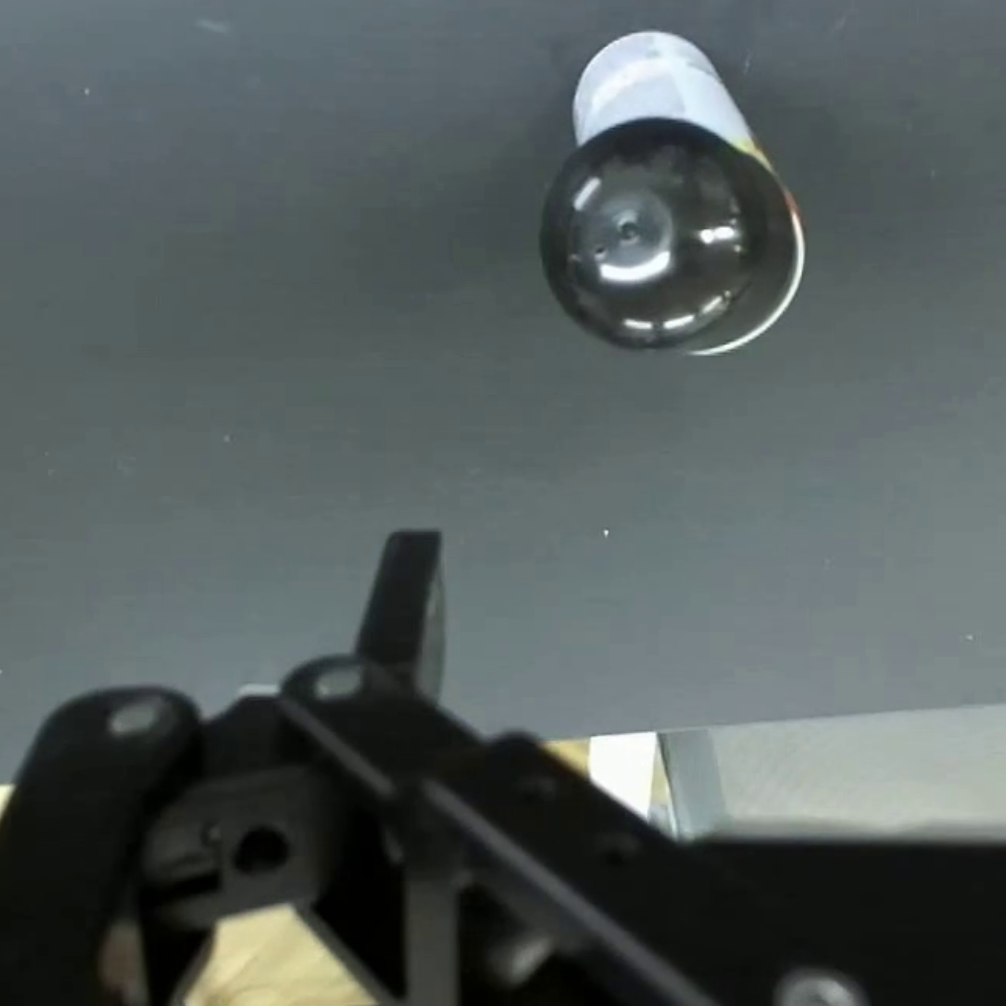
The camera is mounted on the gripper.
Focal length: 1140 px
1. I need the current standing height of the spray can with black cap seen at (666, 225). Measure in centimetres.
18.7 centimeters
